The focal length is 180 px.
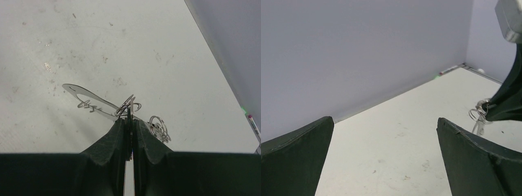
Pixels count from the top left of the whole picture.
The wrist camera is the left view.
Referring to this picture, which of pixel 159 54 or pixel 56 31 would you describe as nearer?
pixel 56 31

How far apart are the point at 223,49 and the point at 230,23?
0.093 metres

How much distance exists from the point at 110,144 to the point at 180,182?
5.9 cm

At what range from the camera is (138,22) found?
49.8 centimetres

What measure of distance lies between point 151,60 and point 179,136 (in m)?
0.239

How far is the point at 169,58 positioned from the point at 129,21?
15.9 centimetres

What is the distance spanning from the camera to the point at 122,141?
0.113 m

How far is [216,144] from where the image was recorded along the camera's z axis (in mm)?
587

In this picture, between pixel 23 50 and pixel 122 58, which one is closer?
pixel 23 50

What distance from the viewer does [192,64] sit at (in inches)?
22.43

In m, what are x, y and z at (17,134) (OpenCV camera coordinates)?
(-0.230, 0.073, 0.360)

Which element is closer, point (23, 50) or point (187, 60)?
point (23, 50)

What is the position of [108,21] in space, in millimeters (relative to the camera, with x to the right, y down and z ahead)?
(-58, -198, 459)

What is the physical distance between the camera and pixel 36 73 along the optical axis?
382mm

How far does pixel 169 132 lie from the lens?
514mm

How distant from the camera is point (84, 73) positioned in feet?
1.393

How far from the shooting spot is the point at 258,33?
19.75 inches
